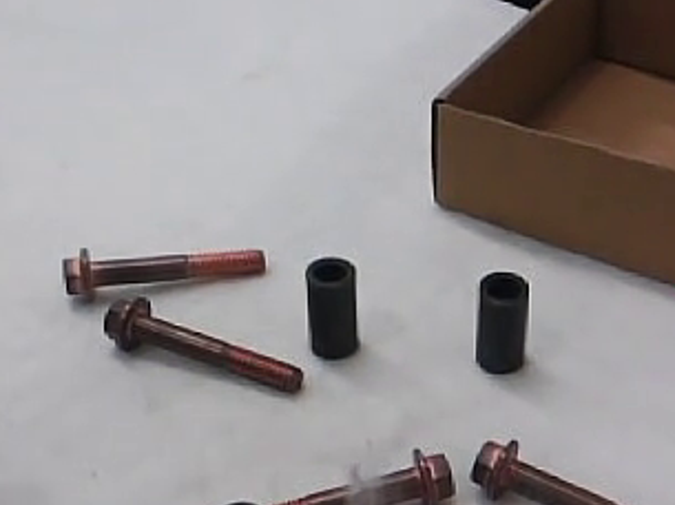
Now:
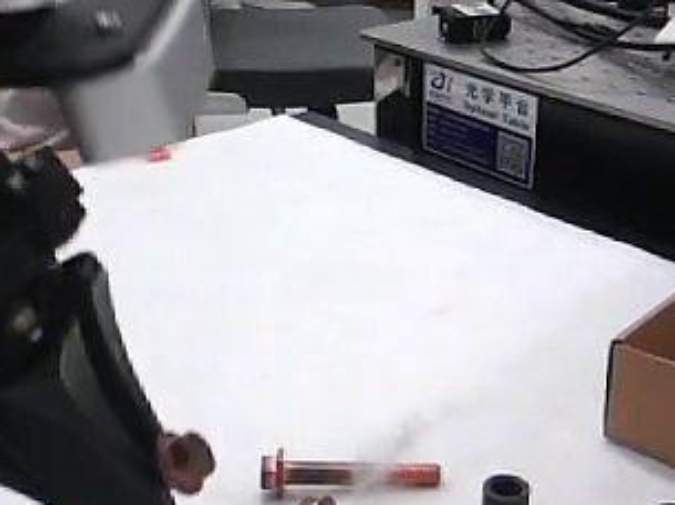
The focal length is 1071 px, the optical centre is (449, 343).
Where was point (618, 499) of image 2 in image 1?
[450, 269]
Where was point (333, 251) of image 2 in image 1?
[125, 12]
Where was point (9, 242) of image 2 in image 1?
out of view
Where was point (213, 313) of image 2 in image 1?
out of view
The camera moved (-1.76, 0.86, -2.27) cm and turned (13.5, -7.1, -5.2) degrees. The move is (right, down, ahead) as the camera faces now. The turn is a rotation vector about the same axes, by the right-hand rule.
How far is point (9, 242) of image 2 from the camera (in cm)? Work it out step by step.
Same point in image 1: out of view, so can't triangulate
Estimated depth ≈ 25.9 cm
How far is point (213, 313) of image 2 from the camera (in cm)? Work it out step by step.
Same point in image 1: out of view, so can't triangulate
Estimated depth ≈ 55.6 cm
